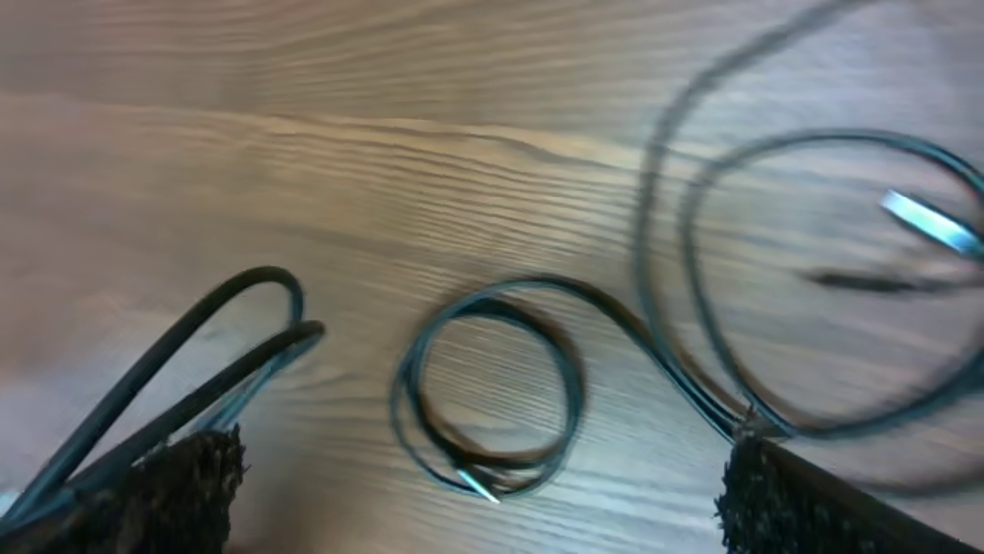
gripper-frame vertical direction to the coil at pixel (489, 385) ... Down.
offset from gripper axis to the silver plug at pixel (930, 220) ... 17.7 centimeters to the right, then 0.8 centimeters up.
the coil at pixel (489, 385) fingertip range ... 19.9 centimeters.
